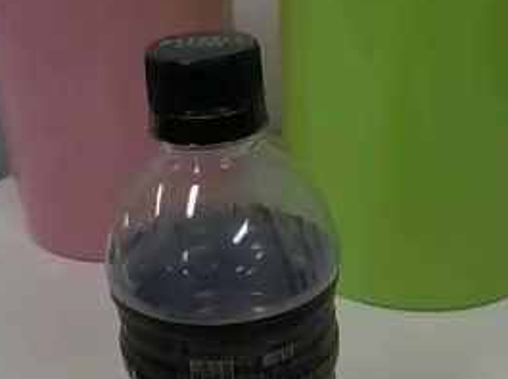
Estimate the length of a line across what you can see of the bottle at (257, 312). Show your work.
Physical span: about 6.1 cm
Edge pixels: (119, 312), (334, 312)
Span in the image = 334 - 119 = 215 px
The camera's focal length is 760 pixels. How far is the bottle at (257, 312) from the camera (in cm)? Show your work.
Depth = focal length * physical span / span in the image = 760 * 6.1 / 215 = 21.6 cm
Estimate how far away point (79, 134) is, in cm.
42.5
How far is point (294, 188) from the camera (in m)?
0.207
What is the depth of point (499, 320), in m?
0.388
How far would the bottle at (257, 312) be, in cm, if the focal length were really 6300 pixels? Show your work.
Depth = focal length * physical span / span in the image = 6300 * 6.1 / 215 = 178.7 cm
